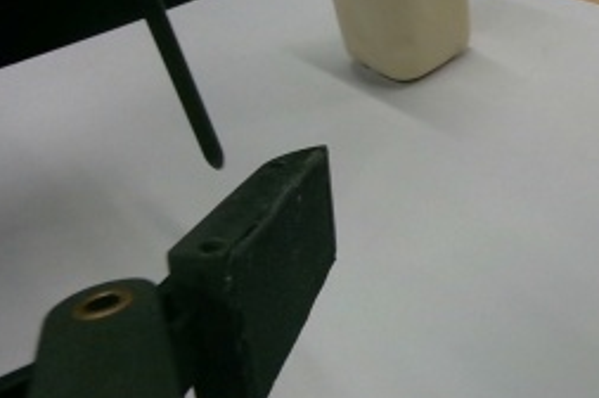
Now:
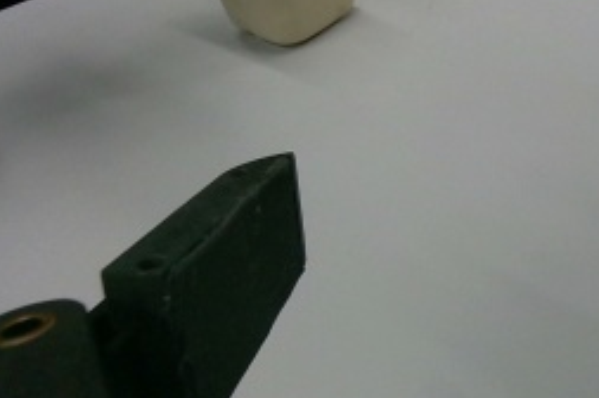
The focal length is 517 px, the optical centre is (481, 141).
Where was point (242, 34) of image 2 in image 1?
[356, 65]
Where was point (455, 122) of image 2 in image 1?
[582, 180]
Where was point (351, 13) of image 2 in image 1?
[465, 52]
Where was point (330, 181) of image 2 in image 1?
[454, 233]
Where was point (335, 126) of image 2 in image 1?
[455, 173]
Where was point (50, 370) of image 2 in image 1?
on the gripper
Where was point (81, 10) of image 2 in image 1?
[199, 28]
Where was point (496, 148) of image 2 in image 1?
out of view
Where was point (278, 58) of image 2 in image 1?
[391, 93]
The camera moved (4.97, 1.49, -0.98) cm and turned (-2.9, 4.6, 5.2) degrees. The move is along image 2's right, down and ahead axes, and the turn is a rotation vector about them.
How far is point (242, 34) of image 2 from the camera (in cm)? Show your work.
Match in image 1: (356, 65)
Lens distortion: small
Without the rotation = (356, 65) rotated by (2.9, -4.6, -5.2) degrees = (302, 50)
Shift in x = 302 - 242 = 60 px
Pixels from centre = 302 - 481 = -179 px
Depth = (focal length * move right - pixels from centre * move ahead) / shift = (517 * 4.97 - (-179) * (-0.98)) / 60 = (2569.49 - 175.42) / 60 = 2394.07 / 60 = 39.9 cm
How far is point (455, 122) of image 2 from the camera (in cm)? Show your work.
Match in image 1: (582, 180)
Lens distortion: small
Without the rotation = (582, 180) rotated by (2.9, -4.6, -5.2) degrees = (541, 146)
Shift in x = 541 - 455 = 86 px
Pixels from centre = 541 - 481 = 60 px
Depth = (focal length * move right - pixels from centre * move ahead) / shift = (517 * 4.97 - 60 * (-0.98)) / 86 = (2569.49 - (-58.8)) / 86 = 2628.29 / 86 = 30.6 cm
